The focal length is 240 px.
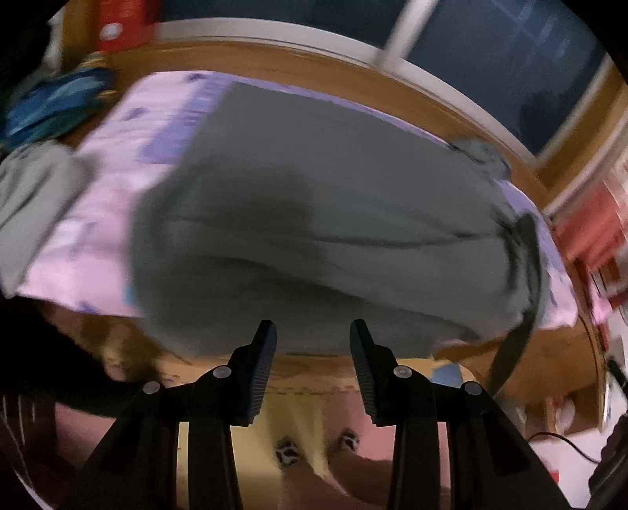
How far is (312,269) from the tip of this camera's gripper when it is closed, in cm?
5.7

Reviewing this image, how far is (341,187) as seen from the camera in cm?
22.5

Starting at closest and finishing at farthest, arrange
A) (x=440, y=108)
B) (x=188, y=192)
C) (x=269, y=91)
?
(x=188, y=192)
(x=269, y=91)
(x=440, y=108)

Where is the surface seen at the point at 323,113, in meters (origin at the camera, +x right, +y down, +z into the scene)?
(0.016, -0.219, 0.301)

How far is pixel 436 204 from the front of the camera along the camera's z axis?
0.265 m

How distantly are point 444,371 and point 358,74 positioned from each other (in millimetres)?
1268

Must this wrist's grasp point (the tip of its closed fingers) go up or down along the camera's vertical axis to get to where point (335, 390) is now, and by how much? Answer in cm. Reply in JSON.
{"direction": "down", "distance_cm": 48.0}

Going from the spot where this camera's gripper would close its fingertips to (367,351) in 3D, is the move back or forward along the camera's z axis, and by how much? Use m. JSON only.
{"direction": "back", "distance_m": 0.038}

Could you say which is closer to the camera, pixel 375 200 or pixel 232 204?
pixel 232 204

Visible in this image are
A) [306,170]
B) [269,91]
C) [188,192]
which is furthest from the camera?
[269,91]

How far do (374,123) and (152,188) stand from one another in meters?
0.337

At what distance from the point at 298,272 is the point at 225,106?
0.274 m

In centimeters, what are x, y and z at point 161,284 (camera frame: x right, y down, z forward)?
(-10.3, 1.3, 14.2)

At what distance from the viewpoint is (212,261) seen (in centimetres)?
16.0

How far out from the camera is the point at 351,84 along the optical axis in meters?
0.362

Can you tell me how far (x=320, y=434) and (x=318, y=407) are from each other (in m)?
0.120

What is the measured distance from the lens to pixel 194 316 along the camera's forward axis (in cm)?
14.4

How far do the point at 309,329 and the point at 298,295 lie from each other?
0.97 inches

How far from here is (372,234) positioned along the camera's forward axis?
21.1 centimetres

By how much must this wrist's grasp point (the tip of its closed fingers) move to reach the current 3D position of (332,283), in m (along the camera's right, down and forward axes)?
(0.015, -0.021, 0.048)

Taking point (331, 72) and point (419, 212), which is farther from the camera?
point (331, 72)

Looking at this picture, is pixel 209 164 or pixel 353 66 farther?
pixel 353 66

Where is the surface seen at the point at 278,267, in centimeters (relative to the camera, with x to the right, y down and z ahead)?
(-2.4, 0.2, 17.2)

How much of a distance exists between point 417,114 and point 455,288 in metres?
0.404

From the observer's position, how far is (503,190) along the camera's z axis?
459 mm

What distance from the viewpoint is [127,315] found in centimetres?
13.4

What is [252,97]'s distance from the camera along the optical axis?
293 mm
